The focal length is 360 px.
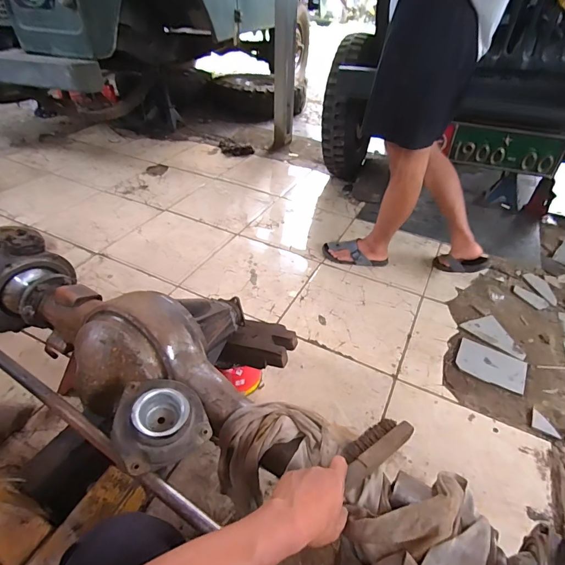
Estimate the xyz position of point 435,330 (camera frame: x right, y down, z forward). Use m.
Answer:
(0.499, 0.157, 1.186)

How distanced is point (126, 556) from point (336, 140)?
64.10 inches

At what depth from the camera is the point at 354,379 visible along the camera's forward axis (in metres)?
1.042

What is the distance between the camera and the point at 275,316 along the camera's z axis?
3.966ft

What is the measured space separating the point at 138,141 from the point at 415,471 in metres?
2.159

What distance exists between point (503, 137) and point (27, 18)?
165.3cm

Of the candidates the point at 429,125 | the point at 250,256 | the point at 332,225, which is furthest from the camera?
the point at 332,225

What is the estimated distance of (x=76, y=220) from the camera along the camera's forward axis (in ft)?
4.992

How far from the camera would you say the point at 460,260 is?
1260 millimetres

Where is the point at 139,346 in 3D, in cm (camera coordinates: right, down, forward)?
(-23.5, 10.6, 59.9)

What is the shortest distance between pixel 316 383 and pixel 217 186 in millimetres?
1172

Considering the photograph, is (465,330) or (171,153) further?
(171,153)

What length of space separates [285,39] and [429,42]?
1157mm

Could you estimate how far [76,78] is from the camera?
4.120 feet

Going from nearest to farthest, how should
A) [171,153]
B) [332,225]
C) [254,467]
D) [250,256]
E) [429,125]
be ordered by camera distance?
[254,467]
[429,125]
[250,256]
[332,225]
[171,153]

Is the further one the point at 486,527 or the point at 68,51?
the point at 68,51

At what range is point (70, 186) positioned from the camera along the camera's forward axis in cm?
172.1

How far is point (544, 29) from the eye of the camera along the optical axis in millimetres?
1215

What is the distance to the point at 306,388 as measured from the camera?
1005mm

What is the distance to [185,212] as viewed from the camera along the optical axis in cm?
160.9

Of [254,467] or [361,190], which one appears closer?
[254,467]

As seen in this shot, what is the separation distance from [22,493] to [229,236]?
42.29 inches

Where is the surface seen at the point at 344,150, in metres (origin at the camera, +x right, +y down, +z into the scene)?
(0.294, -0.621, 1.712)
